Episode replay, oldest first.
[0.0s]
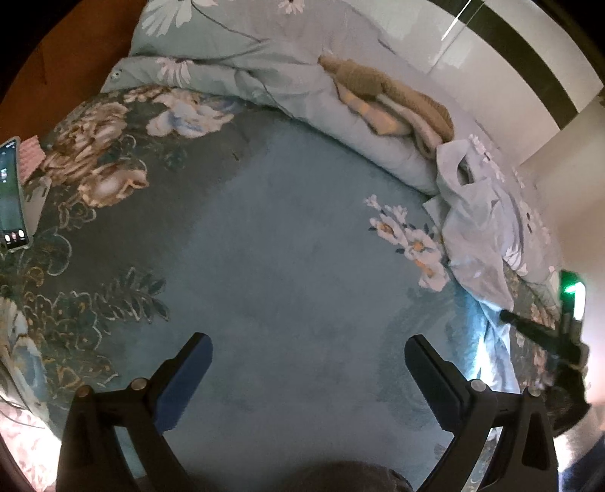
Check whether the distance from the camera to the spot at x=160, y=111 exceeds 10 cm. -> yes
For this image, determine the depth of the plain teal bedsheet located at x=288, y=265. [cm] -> around 26.0 cm
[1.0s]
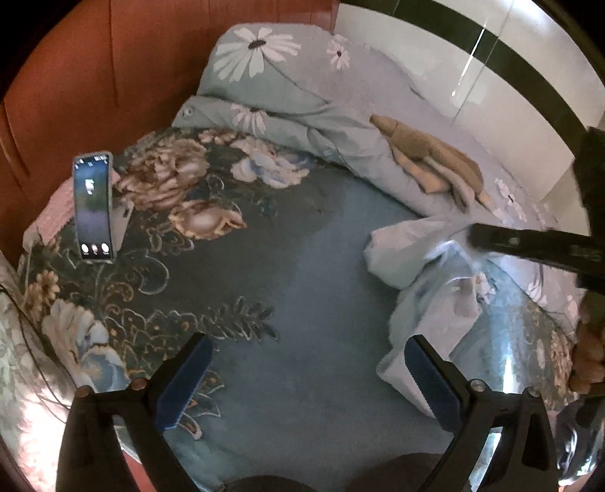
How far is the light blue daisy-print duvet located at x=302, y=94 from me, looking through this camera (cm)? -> around 40.6 cm
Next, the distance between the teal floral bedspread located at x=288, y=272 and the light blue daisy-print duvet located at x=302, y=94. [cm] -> around 38.4 cm
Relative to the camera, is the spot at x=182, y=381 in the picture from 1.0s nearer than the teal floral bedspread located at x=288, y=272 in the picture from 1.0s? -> yes
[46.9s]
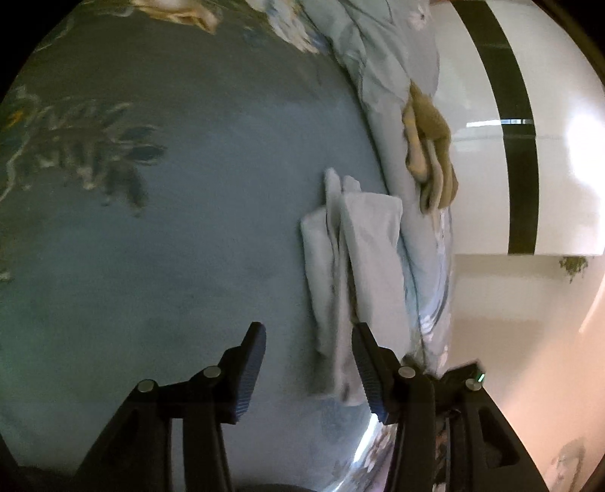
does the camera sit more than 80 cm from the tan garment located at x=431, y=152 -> no
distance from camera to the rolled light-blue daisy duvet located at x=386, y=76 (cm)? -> around 30.9 cm
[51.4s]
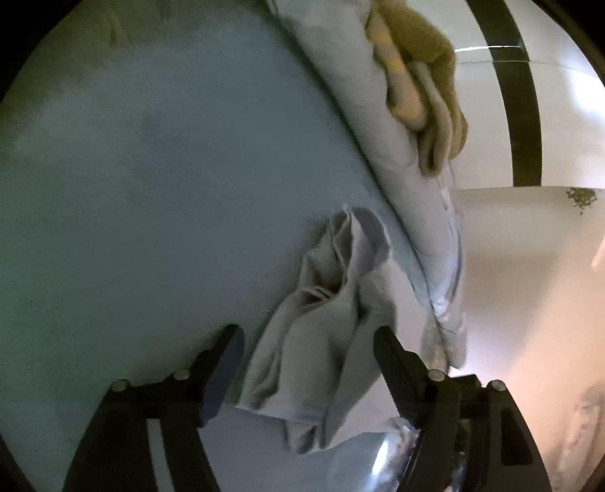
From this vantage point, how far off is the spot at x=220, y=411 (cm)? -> around 11.5 cm
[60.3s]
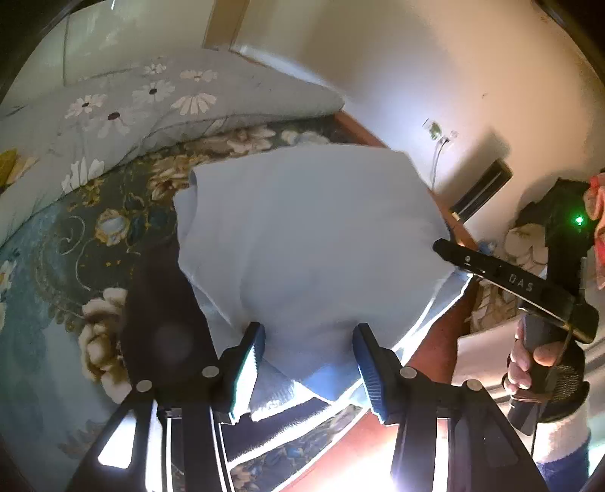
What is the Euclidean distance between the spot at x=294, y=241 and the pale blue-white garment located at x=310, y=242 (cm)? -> around 1.1 cm
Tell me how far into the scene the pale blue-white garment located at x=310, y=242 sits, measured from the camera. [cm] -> around 14.7 cm
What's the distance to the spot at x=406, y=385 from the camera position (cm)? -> around 6.8 cm
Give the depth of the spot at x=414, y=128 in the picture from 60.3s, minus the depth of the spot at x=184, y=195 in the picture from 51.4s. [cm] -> 104.6 cm
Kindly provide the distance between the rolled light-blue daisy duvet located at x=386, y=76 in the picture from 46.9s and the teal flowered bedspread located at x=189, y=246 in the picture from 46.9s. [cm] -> around 43.6 cm
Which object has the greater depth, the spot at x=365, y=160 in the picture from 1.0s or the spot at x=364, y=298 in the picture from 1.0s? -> the spot at x=365, y=160 in the picture from 1.0s
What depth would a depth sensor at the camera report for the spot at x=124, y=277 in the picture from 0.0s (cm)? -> around 19.7 cm
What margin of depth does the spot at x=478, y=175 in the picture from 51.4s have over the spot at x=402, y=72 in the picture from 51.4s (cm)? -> around 105.4 cm
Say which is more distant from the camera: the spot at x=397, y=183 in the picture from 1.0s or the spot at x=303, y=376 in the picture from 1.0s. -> the spot at x=397, y=183 in the picture from 1.0s
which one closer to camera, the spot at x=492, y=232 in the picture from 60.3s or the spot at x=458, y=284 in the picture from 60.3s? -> the spot at x=458, y=284 in the picture from 60.3s
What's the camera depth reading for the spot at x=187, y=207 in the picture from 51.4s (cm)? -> around 11.0 cm
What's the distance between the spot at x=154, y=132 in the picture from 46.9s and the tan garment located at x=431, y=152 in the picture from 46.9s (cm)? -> around 48.4 cm
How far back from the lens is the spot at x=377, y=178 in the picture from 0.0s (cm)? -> around 36.3 cm
